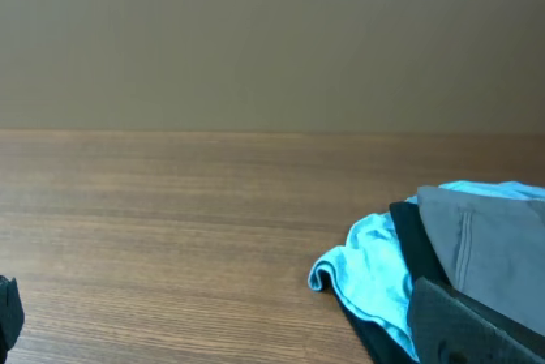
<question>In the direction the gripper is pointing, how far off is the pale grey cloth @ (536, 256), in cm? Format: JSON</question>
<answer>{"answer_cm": 18.8}</answer>
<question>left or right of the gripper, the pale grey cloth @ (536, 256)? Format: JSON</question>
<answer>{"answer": "right"}</answer>
